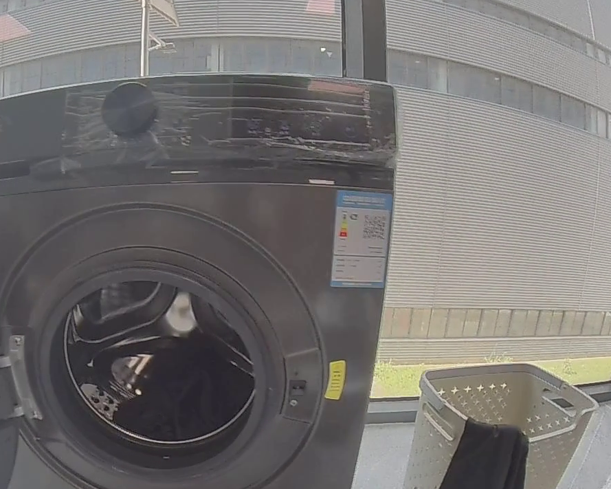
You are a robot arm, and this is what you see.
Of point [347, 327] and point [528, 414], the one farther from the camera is point [528, 414].
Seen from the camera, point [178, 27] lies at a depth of 97.4 cm.
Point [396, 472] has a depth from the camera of 88.1 cm.
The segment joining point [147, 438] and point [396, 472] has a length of 73.8 cm.
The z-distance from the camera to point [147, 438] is 48.4 cm.
